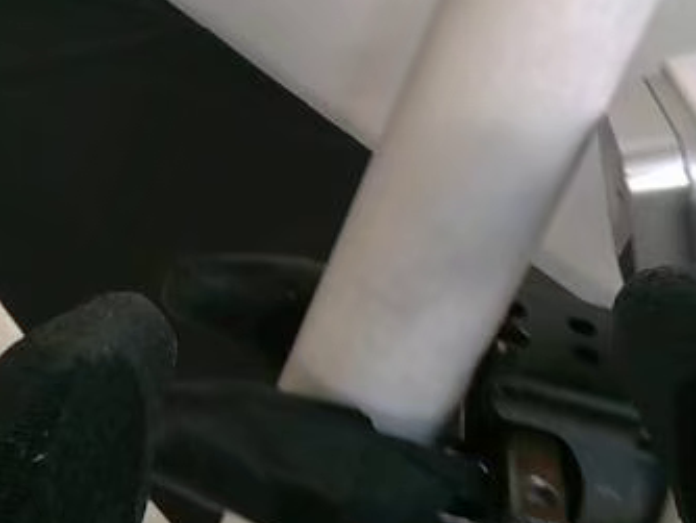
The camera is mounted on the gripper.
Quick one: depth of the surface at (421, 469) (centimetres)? 14.4
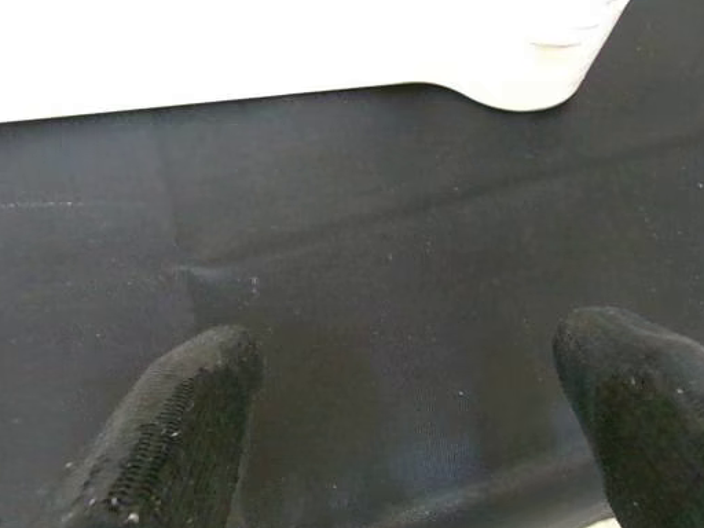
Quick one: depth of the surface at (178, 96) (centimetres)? 20.7
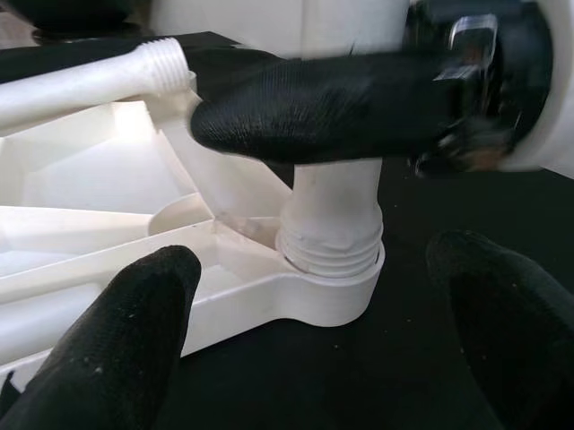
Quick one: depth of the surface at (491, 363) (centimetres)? 7.3
